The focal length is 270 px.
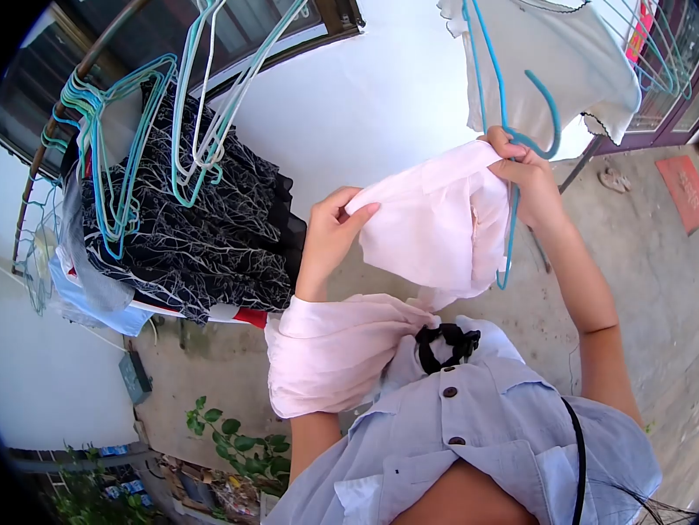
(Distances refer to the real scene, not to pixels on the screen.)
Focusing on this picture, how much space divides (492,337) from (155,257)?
1.968ft

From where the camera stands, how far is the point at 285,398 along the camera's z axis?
313 mm

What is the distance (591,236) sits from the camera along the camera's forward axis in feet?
3.559

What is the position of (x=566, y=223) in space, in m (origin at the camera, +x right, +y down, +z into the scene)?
(0.198, -0.035, 0.186)

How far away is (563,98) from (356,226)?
0.320m

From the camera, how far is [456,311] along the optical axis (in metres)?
1.216

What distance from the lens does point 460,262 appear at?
304 mm

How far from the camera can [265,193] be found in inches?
30.13

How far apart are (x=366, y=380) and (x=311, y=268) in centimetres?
19.8

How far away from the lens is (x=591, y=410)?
0.140 meters

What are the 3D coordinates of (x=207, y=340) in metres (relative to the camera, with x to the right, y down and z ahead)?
(-1.045, 0.566, 1.705)

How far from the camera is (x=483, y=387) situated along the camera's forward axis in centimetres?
22.1

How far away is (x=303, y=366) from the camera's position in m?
0.303

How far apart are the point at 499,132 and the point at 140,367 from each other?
8.985 ft

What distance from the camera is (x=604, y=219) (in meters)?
1.084

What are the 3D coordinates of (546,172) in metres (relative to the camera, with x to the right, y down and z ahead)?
(0.165, -0.077, 0.173)
